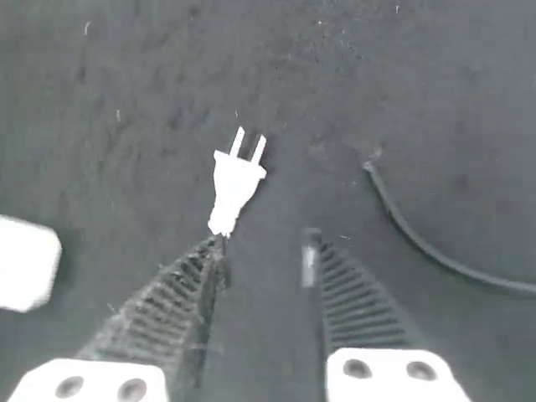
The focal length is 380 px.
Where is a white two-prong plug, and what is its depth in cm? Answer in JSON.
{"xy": [235, 185], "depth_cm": 19.4}
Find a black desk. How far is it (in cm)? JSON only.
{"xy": [402, 75], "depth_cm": 21.0}
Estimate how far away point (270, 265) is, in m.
0.19
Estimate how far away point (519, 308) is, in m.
0.21
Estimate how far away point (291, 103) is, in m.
0.20
